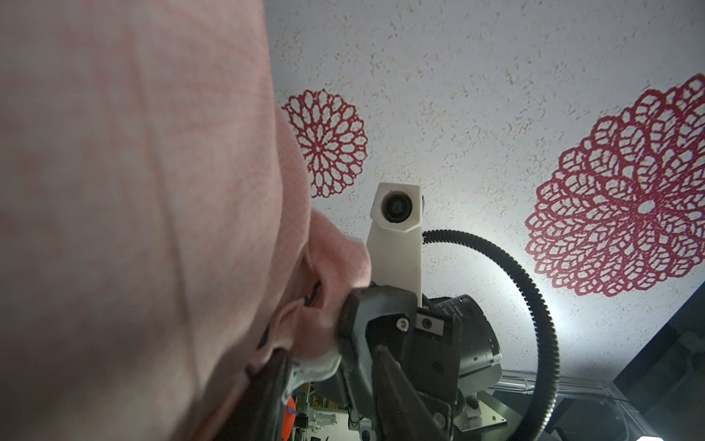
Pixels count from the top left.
Point 532,118 has a depth from the camera of 39.8 cm.
The depth of point 619,348 minus the depth of point 501,14 comes out to 22.7 cm.
Seen from the camera, point 367,65 lies at a depth of 38.5 cm.
In the real scene, point 532,118 and point 627,363 are separated by 64.1 cm, point to point.
The camera sees point 433,216 at a depth of 47.5 cm.
